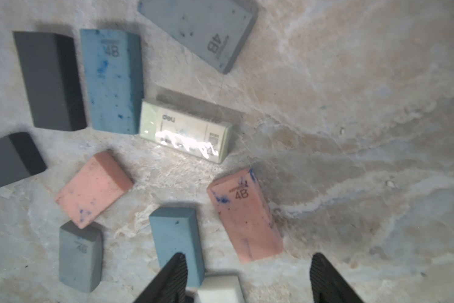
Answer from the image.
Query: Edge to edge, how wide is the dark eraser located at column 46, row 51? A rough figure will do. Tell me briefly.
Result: The dark eraser located at column 46, row 51: about 3 cm.
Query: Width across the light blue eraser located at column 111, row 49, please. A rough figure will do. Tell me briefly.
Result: About 3 cm across.
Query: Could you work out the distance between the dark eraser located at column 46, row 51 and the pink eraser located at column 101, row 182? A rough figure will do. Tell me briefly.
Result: My estimate is 7 cm.
